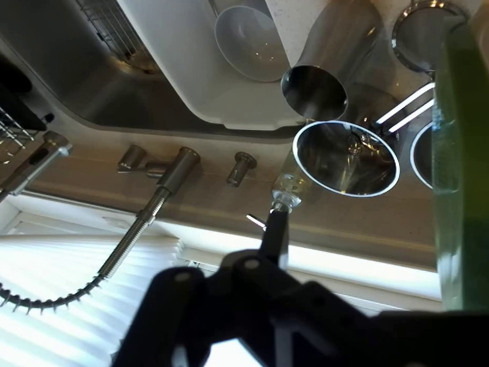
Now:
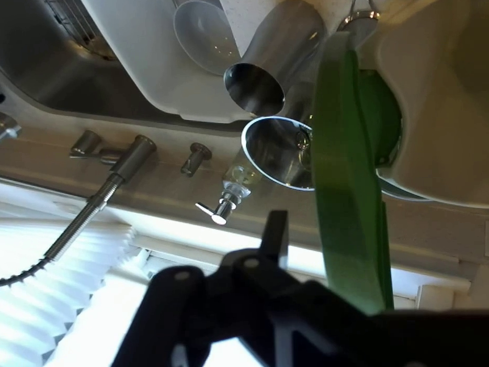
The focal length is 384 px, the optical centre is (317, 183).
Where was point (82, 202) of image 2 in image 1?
[131, 217]
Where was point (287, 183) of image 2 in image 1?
[343, 190]
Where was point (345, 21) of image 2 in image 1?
[404, 13]
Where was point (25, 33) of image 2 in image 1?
[70, 53]
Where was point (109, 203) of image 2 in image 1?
[157, 217]
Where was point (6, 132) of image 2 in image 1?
[58, 150]
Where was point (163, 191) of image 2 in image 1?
[210, 203]
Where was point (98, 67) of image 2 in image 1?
[139, 82]
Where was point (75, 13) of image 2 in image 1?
[117, 29]
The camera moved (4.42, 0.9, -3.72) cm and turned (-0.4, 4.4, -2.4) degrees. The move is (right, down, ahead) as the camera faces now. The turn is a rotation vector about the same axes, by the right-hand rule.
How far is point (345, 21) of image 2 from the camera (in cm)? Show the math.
Same point in image 1: (404, 13)
Lens distortion: small
Corrected for the turn = (404, 13) rotated by (0.4, -4.4, 2.4) degrees = (381, 15)
Parallax in x = 381 − 345 = 36 px
Pixels from centre = 381 − 317 = 64 px
Depth = (focal length × move right − pixels from centre × move ahead) / parallax = (384 × 4.42 − 64 × (-3.72)) / 36 = (1697.28 − (-238.08)) / 36 = 1935.36 / 36 = 53.8 cm
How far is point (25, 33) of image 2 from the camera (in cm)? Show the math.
Same point in image 1: (70, 53)
Lens distortion: small
Corrected for the turn = (70, 53) rotated by (0.4, -4.4, 2.4) degrees = (32, 31)
Parallax in x = 32 − 25 = 7 px, too small to triangulate
Depth by eye ≈ 97.4 cm
